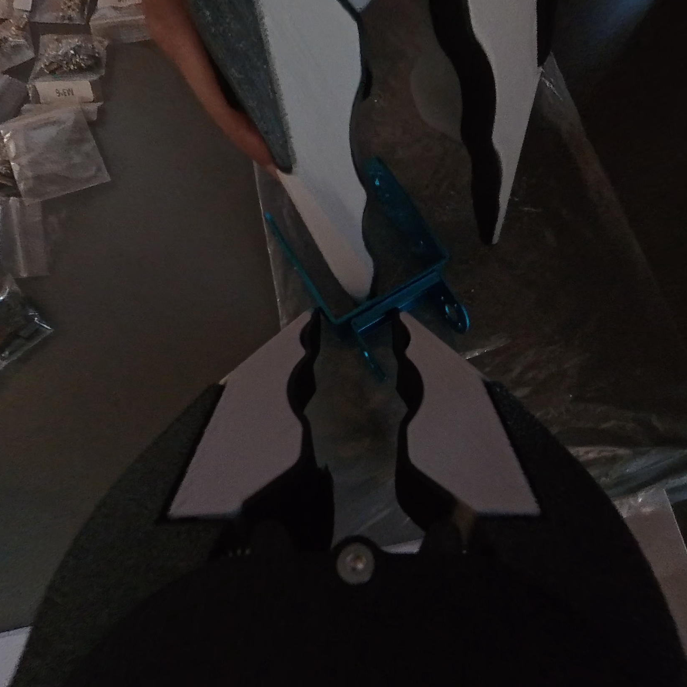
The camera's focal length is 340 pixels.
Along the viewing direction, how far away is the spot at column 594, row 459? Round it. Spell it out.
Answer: fourteen centimetres
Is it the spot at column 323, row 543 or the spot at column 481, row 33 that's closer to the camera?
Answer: the spot at column 481, row 33
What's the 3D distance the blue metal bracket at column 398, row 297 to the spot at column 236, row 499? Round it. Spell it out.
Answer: ten centimetres
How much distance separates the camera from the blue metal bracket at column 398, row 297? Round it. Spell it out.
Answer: fourteen centimetres
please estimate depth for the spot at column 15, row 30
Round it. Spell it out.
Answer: twenty-one centimetres
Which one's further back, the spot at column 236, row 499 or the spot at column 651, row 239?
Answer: the spot at column 651, row 239
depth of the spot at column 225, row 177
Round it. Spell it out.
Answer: eighteen centimetres
